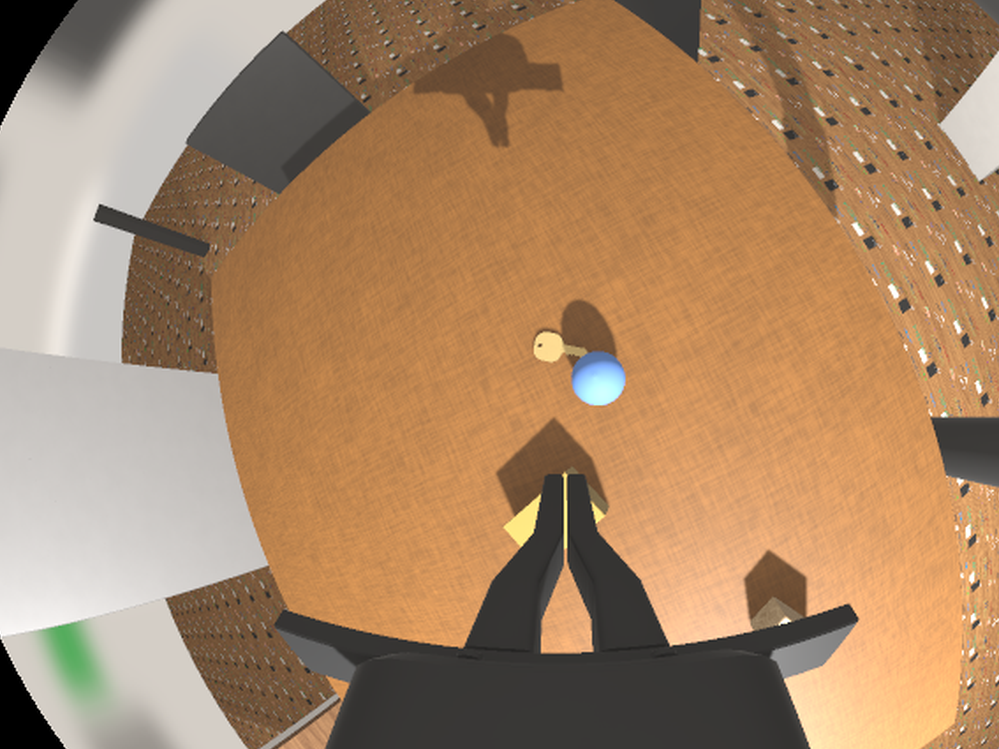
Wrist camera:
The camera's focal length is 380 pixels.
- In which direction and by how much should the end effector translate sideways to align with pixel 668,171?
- 96 millimetres right.
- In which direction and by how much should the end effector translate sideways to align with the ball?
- 24 millimetres right.
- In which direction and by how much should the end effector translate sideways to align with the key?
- 8 millimetres left.
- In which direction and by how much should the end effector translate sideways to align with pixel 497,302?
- 58 millimetres left.
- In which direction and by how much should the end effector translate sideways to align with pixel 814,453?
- 206 millimetres right.
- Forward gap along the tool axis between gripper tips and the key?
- 197 millimetres.
